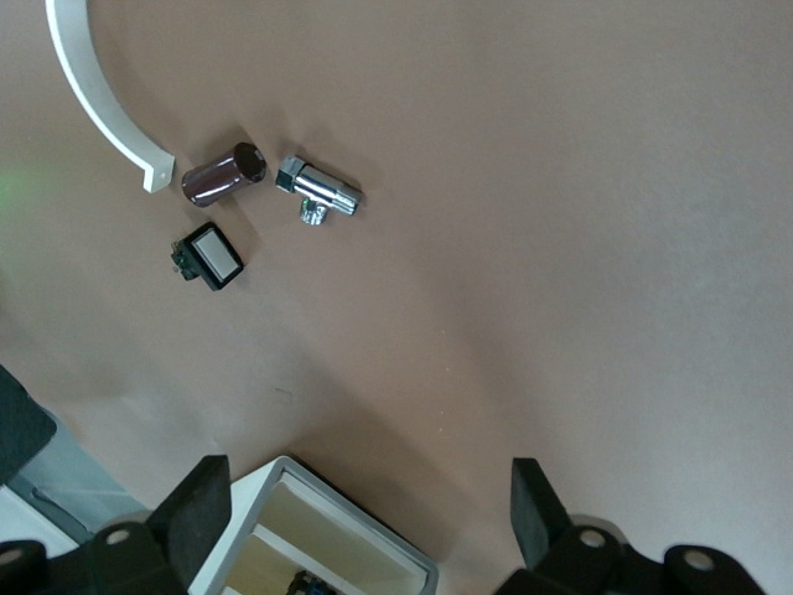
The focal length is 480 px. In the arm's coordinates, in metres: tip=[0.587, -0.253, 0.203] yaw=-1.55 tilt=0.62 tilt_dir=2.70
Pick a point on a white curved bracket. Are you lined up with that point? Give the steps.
White curved bracket: pixel (108, 123)
Where the gripper would land, going straight down: (478, 217)
Offset right in the image ≈ -0.275 m
Offset up in the image ≈ 0.049 m
Image right, in the arm's axes = (cos(yaw), sin(yaw)) = (cos(-1.55), sin(-1.55)) = (0.021, -1.000)
Image up, in the arm's axes = (-sin(yaw), cos(yaw)) = (1.000, 0.021)
Move = offset right × image right + offset up × image up = -0.275 × (0.021, -1.000) + 0.049 × (1.000, 0.021) = (0.043, 0.276) m
New position = tip + move = (0.587, -0.253) + (0.043, 0.276) = (0.630, 0.023) m
Distance to move = √(0.043² + 0.276²) = 0.279 m
Lined up (within 0.02 m)? 0.279 ≥ 0.02, so no
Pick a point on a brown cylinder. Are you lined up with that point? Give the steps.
Brown cylinder: pixel (240, 166)
Where the gripper would land, going straight down: (478, 217)
Offset right in the image ≈ -0.163 m
Offset up in the image ≈ 0.028 m
Image right, in the arm's axes = (cos(yaw), sin(yaw)) = (cos(-1.55), sin(-1.55)) = (0.021, -1.000)
Image up, in the arm's axes = (-sin(yaw), cos(yaw)) = (1.000, 0.021)
Move = offset right × image right + offset up × image up = -0.163 × (0.021, -1.000) + 0.028 × (1.000, 0.021) = (0.025, 0.164) m
New position = tip + move = (0.587, -0.253) + (0.025, 0.164) = (0.612, -0.089) m
Distance to move = √(0.025² + 0.164²) = 0.166 m
Lined up (within 0.02 m)? 0.166 ≥ 0.02, so no
